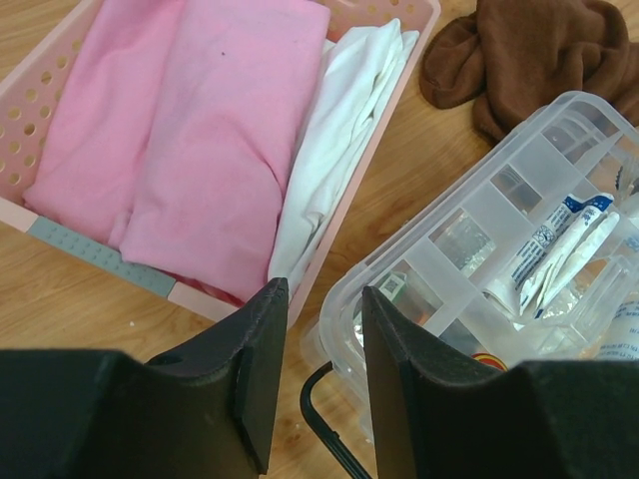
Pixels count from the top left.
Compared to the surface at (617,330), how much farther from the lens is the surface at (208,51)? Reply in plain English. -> Estimated 6.6 cm.
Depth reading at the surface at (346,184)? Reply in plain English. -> The depth is 24.2 cm.
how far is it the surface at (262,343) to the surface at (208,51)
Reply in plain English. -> ~22.5 cm
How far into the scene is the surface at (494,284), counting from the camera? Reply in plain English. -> That's 18.4 cm.
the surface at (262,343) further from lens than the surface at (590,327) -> nope
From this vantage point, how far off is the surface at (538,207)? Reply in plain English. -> Depth: 20.2 cm.
